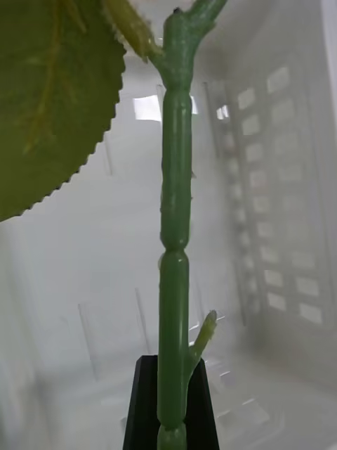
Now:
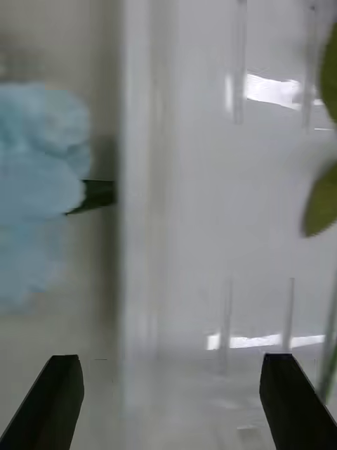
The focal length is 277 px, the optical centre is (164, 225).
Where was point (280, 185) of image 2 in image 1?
[102, 221]
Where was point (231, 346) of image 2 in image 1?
[99, 353]
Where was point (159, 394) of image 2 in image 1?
[48, 412]
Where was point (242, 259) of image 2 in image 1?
[88, 284]
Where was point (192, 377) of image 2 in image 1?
[73, 389]
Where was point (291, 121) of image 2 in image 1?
[96, 172]
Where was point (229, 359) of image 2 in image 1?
[100, 364]
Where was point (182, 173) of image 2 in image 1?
[18, 231]
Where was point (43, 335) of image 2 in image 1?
out of view
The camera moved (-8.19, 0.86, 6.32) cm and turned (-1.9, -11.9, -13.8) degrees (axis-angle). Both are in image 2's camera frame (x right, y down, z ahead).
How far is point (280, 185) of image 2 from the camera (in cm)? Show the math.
In image 1: (102, 221)
Lens distortion: small
With the camera's turn undone = (102, 221) rotated by (1.9, 11.9, 13.8) degrees = (164, 205)
Parallax in x = 164 − 280 = -116 px
Pixels from centre = 164 − 164 = 0 px
Depth = (focal length × move right − pixels from centre × move ahead) / parallax = (277 × (-8.19) − 0 × 6.32) / (-116) = (-2268.63 − 0) / (-116) = -2268.63 / (-116) = 19.6 cm
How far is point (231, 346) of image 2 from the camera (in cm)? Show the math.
In image 1: (99, 353)
Lens distortion: small
With the camera's turn undone = (99, 353) rotated by (1.9, 11.9, 13.8) degrees = (132, 326)
Parallax in x = 132 − 231 = -99 px
Pixels from centre = 132 − 164 = -32 px
Depth = (focal length × move right − pixels from centre × move ahead) / parallax = (277 × (-8.19) − (-32) × 6.32) / (-99) = (-2268.63 − (-202.24)) / (-99) = -2066.39 / (-99) = 20.9 cm
